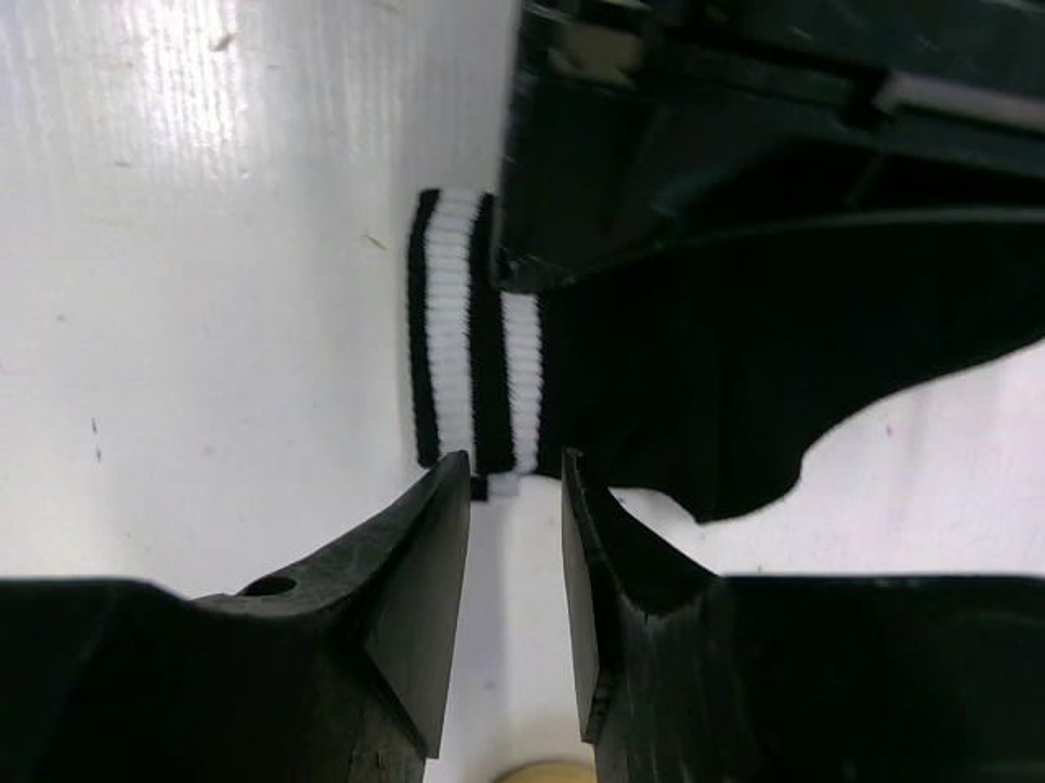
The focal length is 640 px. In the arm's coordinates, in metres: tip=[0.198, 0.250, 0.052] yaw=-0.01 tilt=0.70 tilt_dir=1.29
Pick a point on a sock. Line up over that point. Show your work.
Sock: at (691, 367)
Spot straight below the gripper: (506, 456)
Offset right in the picture ≈ 0.061 m
Offset up in the picture ≈ 0.015 m
Picture right, in the arm's axes = (cos(yaw), sin(yaw)) = (cos(-0.01), sin(-0.01)) = (1.000, -0.010)
Picture up, in the arm's axes = (-sin(yaw), cos(yaw)) = (0.010, 1.000)
Move = offset right · picture right + offset up · picture up = 0.061 · (1.000, -0.010) + 0.015 · (0.010, 1.000) = (0.061, 0.014) m
Target = tip + move = (0.198, 0.250) + (0.061, 0.014) = (0.259, 0.264) m
Distance to move = √(0.061² + 0.014²) = 0.063 m
Lined up before the move (within 0.02 m)? 0.063 ≥ 0.02, so no
